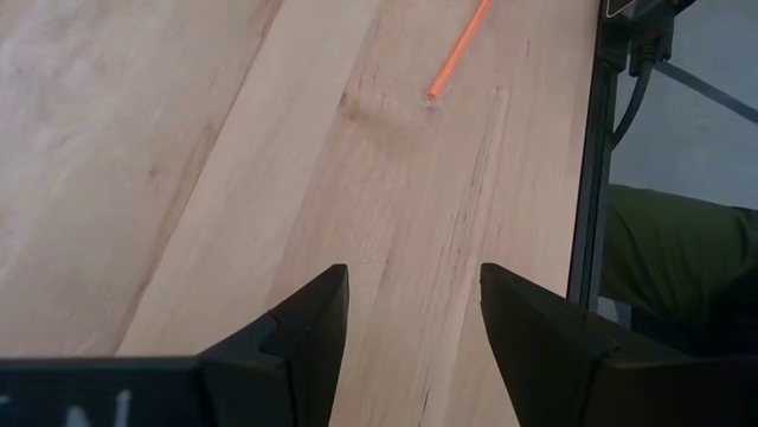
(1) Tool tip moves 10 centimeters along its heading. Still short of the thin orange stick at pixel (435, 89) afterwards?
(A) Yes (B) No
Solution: (A) Yes
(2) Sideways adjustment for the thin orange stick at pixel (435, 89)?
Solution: 0.019 meters right
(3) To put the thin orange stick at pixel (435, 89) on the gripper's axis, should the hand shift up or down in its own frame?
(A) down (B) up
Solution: (B) up
